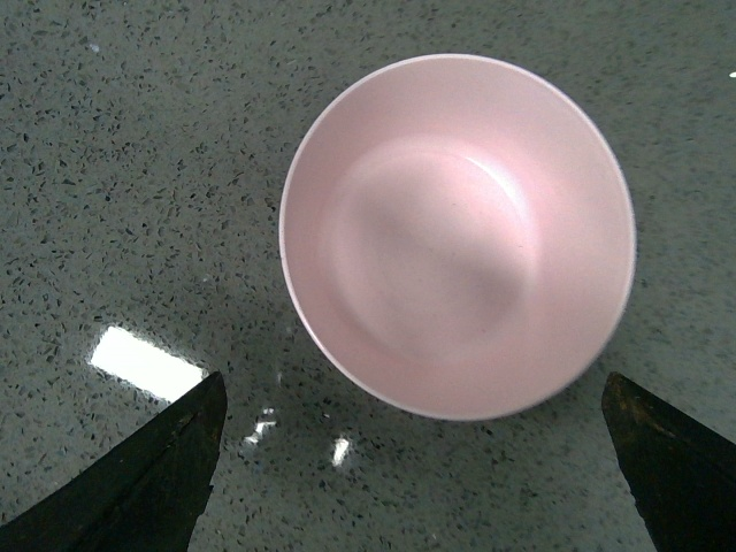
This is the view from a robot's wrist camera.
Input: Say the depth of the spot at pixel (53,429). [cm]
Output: 16.5 centimeters
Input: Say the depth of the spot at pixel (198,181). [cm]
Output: 17.9 centimeters
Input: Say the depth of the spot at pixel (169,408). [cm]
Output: 8.6 centimeters
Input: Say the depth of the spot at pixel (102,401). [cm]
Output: 16.8 centimeters
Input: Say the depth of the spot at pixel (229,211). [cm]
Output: 18.0 centimeters
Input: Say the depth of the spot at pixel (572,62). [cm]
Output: 20.7 centimeters
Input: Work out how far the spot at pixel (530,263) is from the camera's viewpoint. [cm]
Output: 19.1 centimeters
